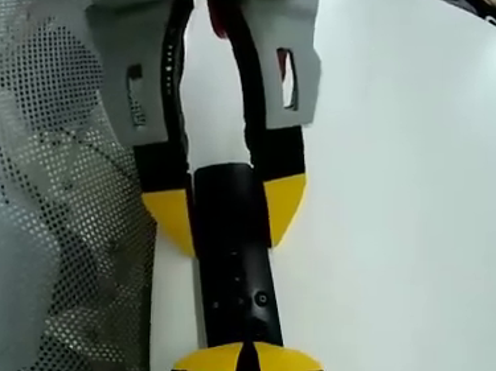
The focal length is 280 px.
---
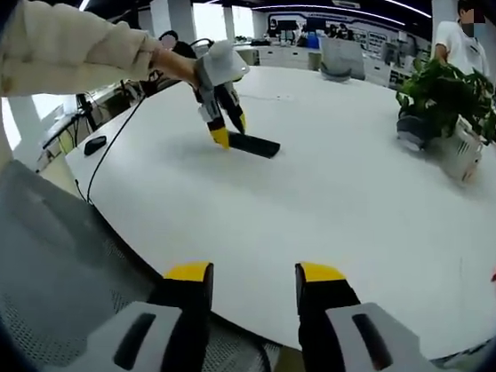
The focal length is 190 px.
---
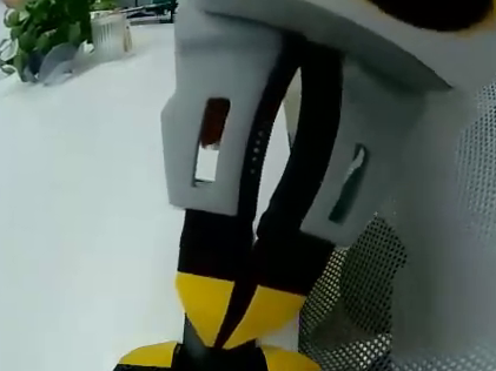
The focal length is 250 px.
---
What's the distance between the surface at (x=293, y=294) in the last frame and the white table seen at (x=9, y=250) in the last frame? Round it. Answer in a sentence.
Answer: The straight-line distance between the surface at (x=293, y=294) in the last frame and the white table seen at (x=9, y=250) in the last frame is 21 centimetres.
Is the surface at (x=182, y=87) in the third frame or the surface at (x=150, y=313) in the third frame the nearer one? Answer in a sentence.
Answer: Depth-wise, of the surface at (x=182, y=87) in the third frame and the surface at (x=150, y=313) in the third frame, the nearer is the surface at (x=182, y=87) in the third frame.
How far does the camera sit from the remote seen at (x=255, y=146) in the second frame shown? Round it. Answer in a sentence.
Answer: The remote seen at (x=255, y=146) in the second frame shown has a depth from the camera of 36 centimetres.
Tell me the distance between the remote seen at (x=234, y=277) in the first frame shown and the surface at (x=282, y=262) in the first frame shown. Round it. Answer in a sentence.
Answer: In the real scene, the remote seen at (x=234, y=277) in the first frame shown and the surface at (x=282, y=262) in the first frame shown are separated by 3 centimetres, point to point.
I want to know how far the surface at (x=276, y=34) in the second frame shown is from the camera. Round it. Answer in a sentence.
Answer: Along the camera's viewing axis, the surface at (x=276, y=34) in the second frame shown is 381 centimetres out.
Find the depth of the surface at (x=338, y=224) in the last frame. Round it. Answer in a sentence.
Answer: The range from the camera to the surface at (x=338, y=224) in the last frame is 8 centimetres.
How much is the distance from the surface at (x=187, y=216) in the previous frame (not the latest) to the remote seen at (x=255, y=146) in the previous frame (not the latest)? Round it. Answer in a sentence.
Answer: The remote seen at (x=255, y=146) in the previous frame (not the latest) lies at a distance from the surface at (x=187, y=216) in the previous frame (not the latest) of about 19 centimetres.
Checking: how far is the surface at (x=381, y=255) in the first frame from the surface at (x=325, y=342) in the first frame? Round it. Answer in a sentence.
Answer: The 3D distance between the surface at (x=381, y=255) in the first frame and the surface at (x=325, y=342) in the first frame comes to 6 centimetres.
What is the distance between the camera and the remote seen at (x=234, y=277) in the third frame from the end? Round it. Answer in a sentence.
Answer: The distance between the lens and the remote seen at (x=234, y=277) in the third frame from the end is 14 centimetres.
